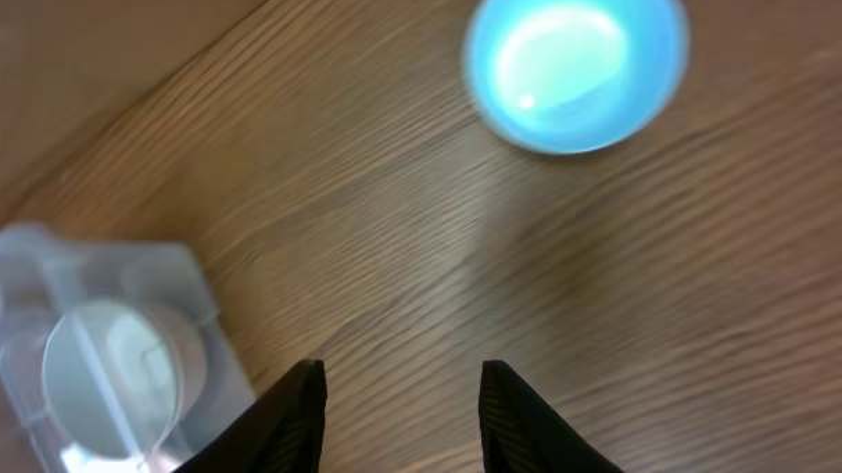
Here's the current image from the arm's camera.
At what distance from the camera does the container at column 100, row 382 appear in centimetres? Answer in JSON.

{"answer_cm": 35.2}

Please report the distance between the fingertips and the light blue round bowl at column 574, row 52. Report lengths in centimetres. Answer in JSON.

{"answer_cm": 28.8}

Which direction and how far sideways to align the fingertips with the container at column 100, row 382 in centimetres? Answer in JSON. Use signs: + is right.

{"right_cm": -23.3}

